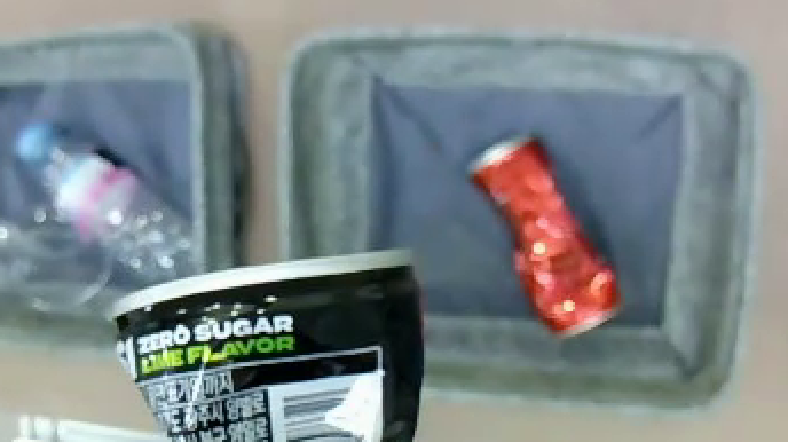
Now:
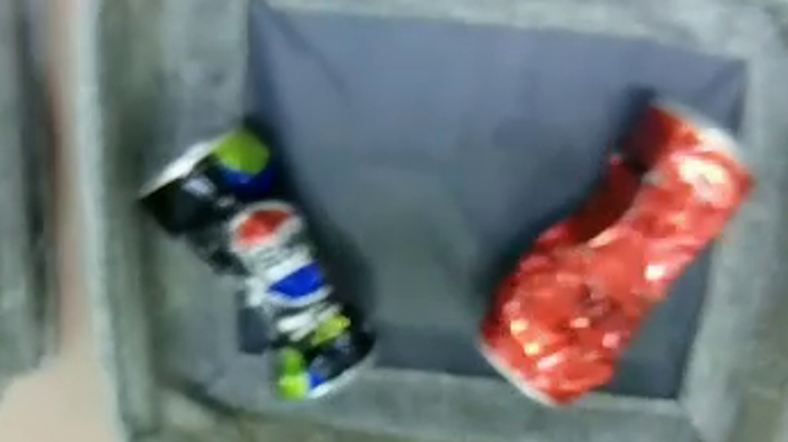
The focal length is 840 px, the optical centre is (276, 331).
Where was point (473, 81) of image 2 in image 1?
[509, 126]
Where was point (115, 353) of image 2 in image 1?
hidden
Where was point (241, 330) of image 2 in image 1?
hidden
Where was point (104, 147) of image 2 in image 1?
[294, 163]
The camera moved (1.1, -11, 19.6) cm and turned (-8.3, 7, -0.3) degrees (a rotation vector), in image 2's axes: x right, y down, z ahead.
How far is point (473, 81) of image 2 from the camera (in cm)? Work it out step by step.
Match in image 1: (509, 126)
Lens distortion: too large to triangulate
Depth ≈ 32.0 cm
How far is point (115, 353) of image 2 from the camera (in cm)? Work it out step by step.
Match in image 1: hidden, so can't triangulate
Depth ≈ 31.9 cm
